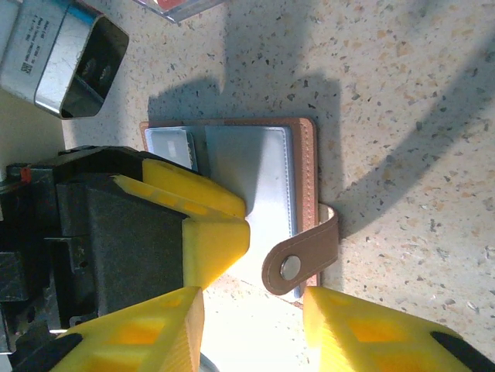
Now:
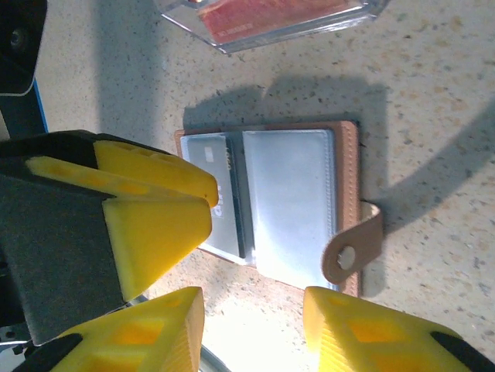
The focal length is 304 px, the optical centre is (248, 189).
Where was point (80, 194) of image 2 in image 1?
moved
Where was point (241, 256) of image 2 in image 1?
hidden
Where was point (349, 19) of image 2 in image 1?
out of view
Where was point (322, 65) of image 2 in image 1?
[267, 22]
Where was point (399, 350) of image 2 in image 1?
on the gripper
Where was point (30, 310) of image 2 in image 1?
moved
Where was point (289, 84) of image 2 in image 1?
[237, 48]
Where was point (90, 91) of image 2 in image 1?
hidden
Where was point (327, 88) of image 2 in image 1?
[273, 48]
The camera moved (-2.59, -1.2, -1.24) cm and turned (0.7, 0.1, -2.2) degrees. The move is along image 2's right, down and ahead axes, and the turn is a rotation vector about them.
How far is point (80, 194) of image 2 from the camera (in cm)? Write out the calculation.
Match in image 1: it moved, so can't triangulate
Depth ~ 8.7 cm
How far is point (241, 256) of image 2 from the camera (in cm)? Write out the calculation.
Match in image 1: hidden, so can't triangulate
Depth ~ 21.7 cm
